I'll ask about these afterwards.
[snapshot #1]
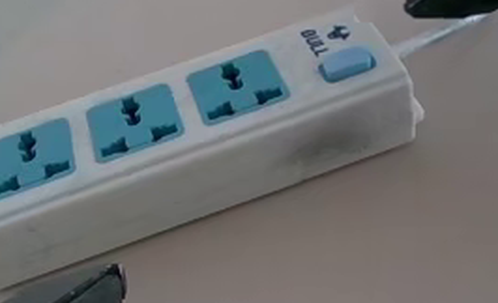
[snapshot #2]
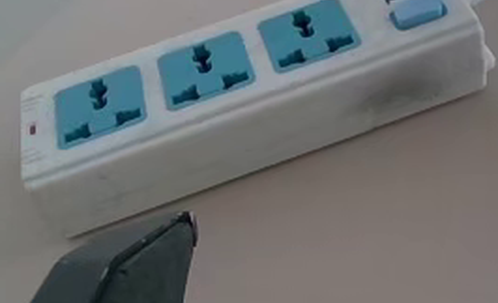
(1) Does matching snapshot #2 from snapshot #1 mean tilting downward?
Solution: yes
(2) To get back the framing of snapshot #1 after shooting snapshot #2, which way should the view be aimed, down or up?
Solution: up
